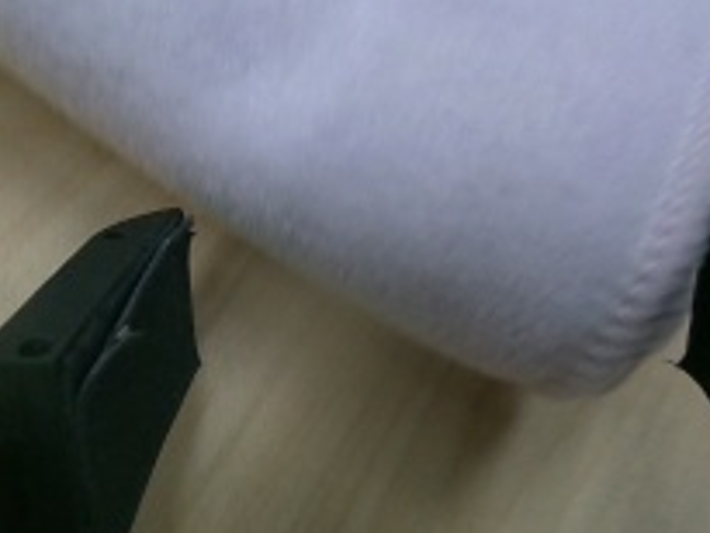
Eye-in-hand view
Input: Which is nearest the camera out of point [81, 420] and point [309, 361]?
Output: point [81, 420]
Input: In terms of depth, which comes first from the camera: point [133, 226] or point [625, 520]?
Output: point [133, 226]
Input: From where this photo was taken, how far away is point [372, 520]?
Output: 0.121 m
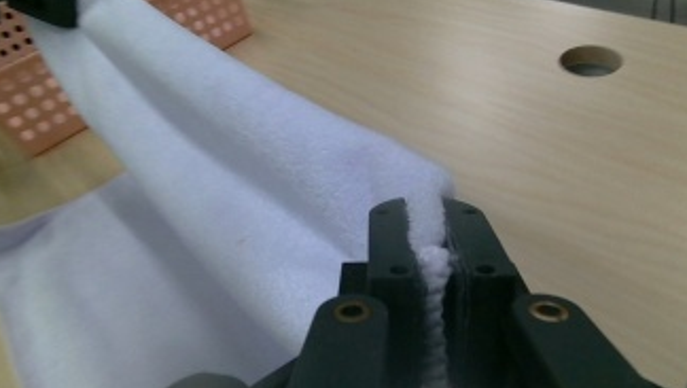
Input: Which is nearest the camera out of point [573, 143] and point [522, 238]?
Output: point [522, 238]
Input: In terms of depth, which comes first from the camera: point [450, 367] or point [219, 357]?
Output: point [450, 367]
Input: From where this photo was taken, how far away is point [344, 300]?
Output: 0.071 m
